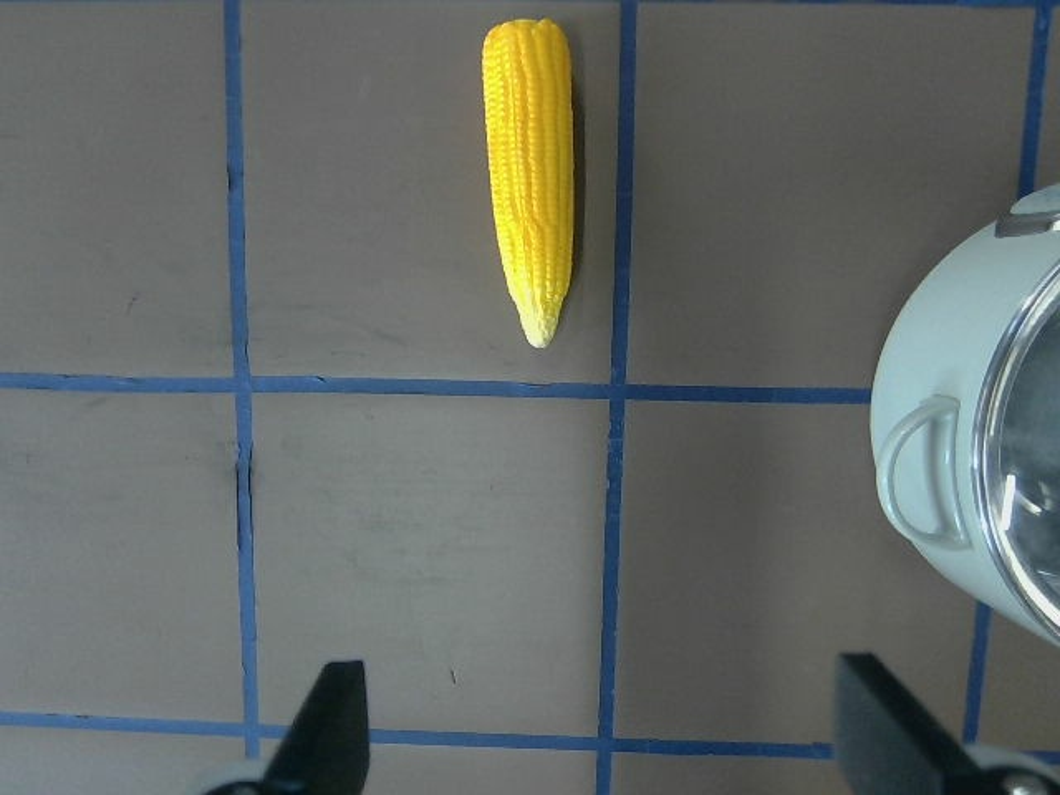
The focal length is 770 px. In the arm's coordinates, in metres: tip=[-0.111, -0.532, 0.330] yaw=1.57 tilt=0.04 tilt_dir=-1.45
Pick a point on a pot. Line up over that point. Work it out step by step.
Pot: pixel (936, 342)
Spot straight below the gripper: (577, 433)
Gap right in the image ≈ 0.184 m
Gap up in the image ≈ 0.059 m
Image right, in the arm's axes = (cos(yaw), sin(yaw)) = (cos(1.57), sin(1.57)) = (0.001, 1.000)
Image up, in the arm's axes = (-sin(yaw), cos(yaw)) = (-1.000, 0.001)
Move = gap right × image right + gap up × image up = 0.184 × (0.001, 1.000) + 0.059 × (-1.000, 0.001) = (-0.059, 0.184) m
New position = tip + move = (-0.111, -0.532) + (-0.059, 0.184) = (-0.170, -0.348) m
Distance to move = √((-0.059)² + 0.184²) = 0.193 m
Lined up to begin with (within 0.02 m)? 0.193 ≥ 0.02, so no
